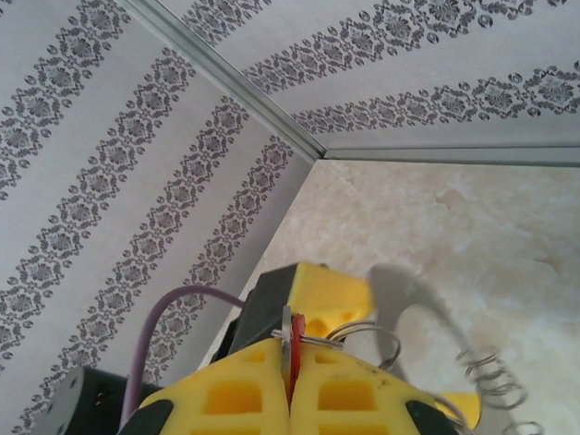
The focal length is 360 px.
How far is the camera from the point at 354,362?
0.077 meters

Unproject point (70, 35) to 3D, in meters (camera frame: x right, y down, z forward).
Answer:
(-0.357, -0.296, 0.589)

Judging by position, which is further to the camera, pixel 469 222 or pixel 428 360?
pixel 469 222

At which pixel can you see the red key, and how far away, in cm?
(296, 326), 8.6 cm

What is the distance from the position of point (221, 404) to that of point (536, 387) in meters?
0.360

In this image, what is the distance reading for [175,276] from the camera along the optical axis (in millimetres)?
738

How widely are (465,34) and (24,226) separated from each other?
689 mm

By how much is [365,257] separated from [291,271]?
1.309 feet

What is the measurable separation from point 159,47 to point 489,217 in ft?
2.009

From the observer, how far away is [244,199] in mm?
792

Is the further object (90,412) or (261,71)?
(261,71)

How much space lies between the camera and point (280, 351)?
83 millimetres

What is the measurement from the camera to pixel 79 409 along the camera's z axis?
0.594 ft

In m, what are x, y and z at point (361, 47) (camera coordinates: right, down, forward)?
(0.093, -0.220, 0.471)

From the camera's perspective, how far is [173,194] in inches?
28.10

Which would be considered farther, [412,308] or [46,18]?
[46,18]

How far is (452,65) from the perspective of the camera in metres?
0.418

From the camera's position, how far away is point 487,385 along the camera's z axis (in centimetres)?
34.8
